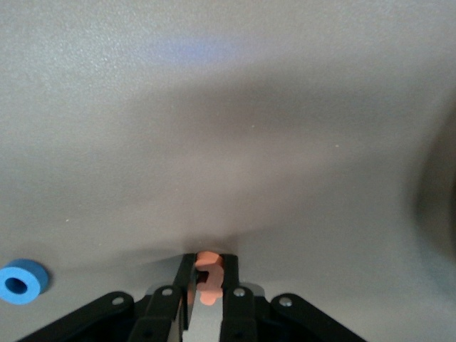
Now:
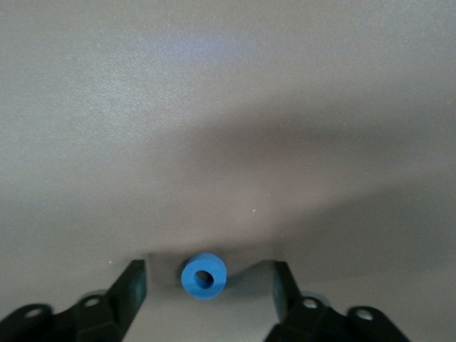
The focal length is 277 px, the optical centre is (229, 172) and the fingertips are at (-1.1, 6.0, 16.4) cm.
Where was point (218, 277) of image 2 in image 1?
[31, 285]
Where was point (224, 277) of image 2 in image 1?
[37, 285]
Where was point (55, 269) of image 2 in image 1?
out of view
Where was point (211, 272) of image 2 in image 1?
[23, 280]
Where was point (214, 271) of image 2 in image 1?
[25, 278]
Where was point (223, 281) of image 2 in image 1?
[37, 289]
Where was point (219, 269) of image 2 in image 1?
[30, 278]
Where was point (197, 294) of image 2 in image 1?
[10, 299]
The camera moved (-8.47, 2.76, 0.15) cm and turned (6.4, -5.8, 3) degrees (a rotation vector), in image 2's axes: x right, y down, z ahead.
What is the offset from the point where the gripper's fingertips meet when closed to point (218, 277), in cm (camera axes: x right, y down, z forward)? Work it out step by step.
Match in image 1: (31, 285)
Lens distortion: small
Corrected for the turn = (31, 285) rotated by (-6.4, 5.8, -3) degrees = (68, 324)
Disparity in x = 68 − 218 = -150 px
Pixels from centre = 68 − 229 = -161 px
Depth = (focal length × move right − pixels from centre × move ahead) ÷ disparity = (277 × (-8.47) − (-161) × 0.15) ÷ (-150) = (-2346.19 − (-24.15)) ÷ (-150) = -2322.04 ÷ (-150) = 15.5 cm
Right of the camera = (x − centre x) × depth ÷ focal length = (218 − 229) × 15.5 ÷ 277 = -0.6 cm
Down from the camera = (y − centre y) × depth ÷ focal length = (277 − 172) × 15.5 ÷ 277 = 5.9 cm
From the fingertips = (right, down, depth) − fingertips = (-0.6, 5.9, 15.5) − (-1.1, 6.0, 16.4) = (0.5, -0.1, -0.9) cm
If I closed now, would that point be between the fingertips? yes
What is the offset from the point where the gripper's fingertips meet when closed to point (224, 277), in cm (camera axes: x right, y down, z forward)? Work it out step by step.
Match in image 1: (37, 285)
Lens distortion: small
Corrected for the turn = (37, 285) rotated by (-6.4, 5.8, -3) degrees = (74, 324)
Disparity in x = 74 − 224 = -150 px
Pixels from centre = 74 − 229 = -155 px
Depth = (focal length × move right − pixels from centre × move ahead) ÷ disparity = (277 × (-8.47) − (-155) × 0.15) ÷ (-150) = (-2346.19 − (-23.25)) ÷ (-150) = -2322.94 ÷ (-150) = 15.5 cm
Right of the camera = (x − centre x) × depth ÷ focal length = (224 − 229) × 15.5 ÷ 277 = -0.3 cm
Down from the camera = (y − centre y) × depth ÷ focal length = (277 − 172) × 15.5 ÷ 277 = 5.9 cm
From the fingertips = (right, down, depth) − fingertips = (-0.3, 5.9, 15.5) − (-1.1, 6.0, 16.4) = (0.8, -0.1, -0.9) cm
If I closed now, would that point be between the fingertips? yes
